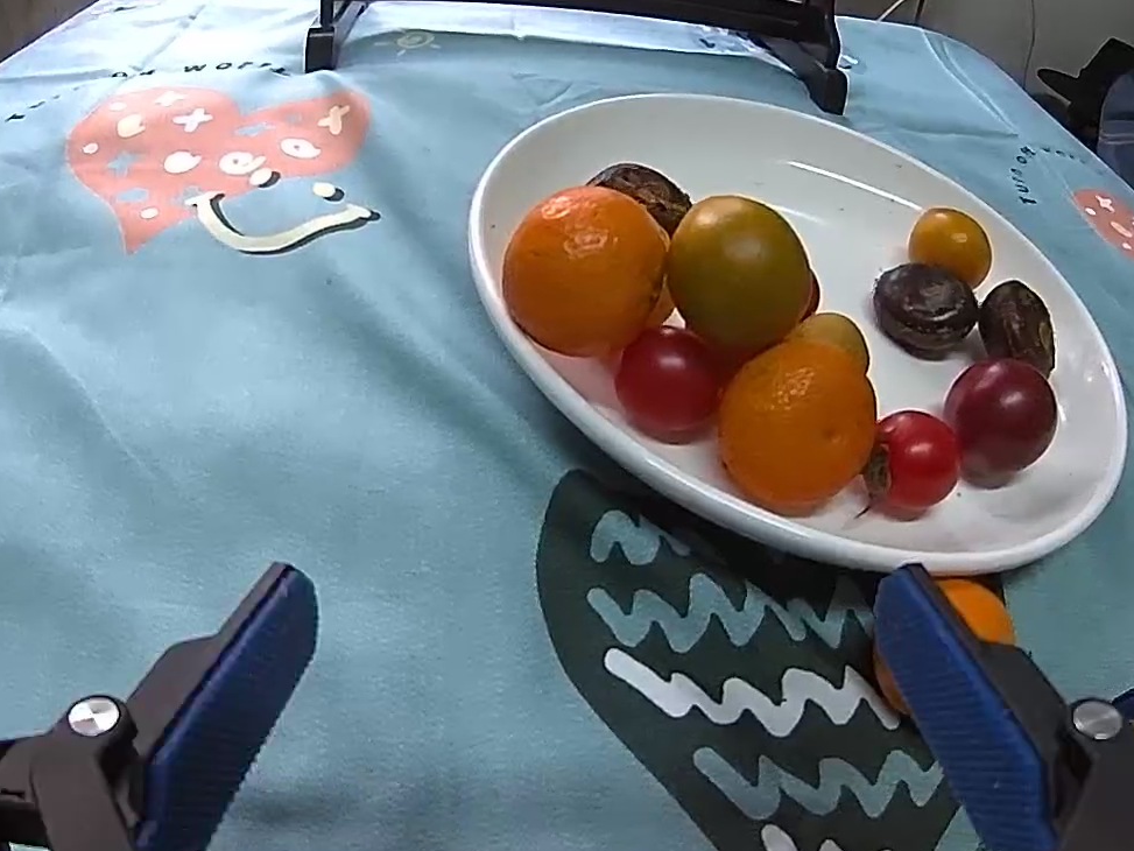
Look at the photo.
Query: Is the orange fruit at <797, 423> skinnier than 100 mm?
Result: Yes.
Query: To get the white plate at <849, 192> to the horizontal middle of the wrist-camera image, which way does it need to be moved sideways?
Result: Left.
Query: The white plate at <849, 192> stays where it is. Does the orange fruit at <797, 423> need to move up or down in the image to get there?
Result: Up.
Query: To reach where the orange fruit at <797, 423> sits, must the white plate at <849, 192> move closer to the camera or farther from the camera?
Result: Closer.
